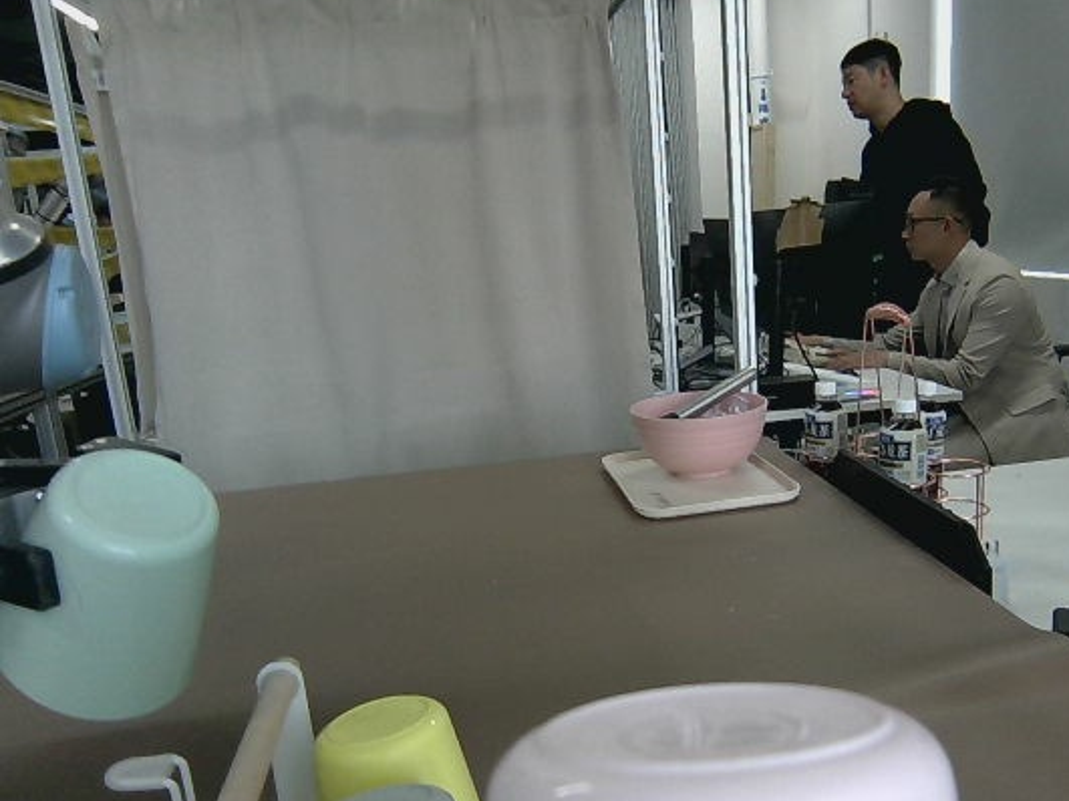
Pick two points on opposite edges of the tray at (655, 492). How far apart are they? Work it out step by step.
Real size ≈ 24.9 cm
Edge pixels: (617, 485), (798, 485)
Size in pixels = 798 − 617 = 181 px
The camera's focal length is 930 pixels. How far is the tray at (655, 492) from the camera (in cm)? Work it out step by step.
Distance from the camera = focal length × real size ÷ size in pixels = 930 × 24.9 ÷ 181 = 127.9 cm
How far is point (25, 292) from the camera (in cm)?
74.8
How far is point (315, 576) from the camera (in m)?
1.041
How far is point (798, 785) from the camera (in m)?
0.098
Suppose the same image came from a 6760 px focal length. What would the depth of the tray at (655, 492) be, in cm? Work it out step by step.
Distance from the camera = focal length × real size ÷ size in pixels = 6760 × 24.9 ÷ 181 = 930.0 cm
